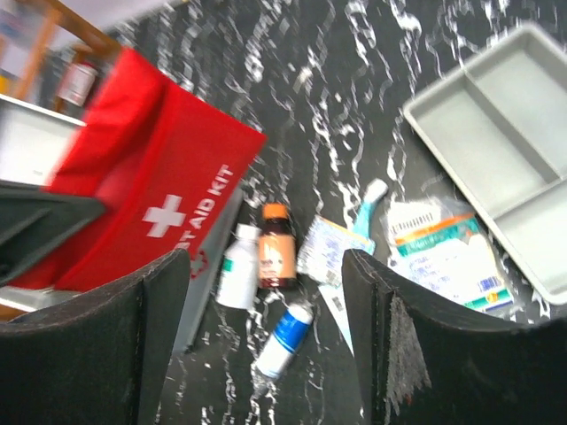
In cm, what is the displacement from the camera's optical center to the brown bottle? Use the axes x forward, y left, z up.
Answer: [40.1, 0.8, -3.1]
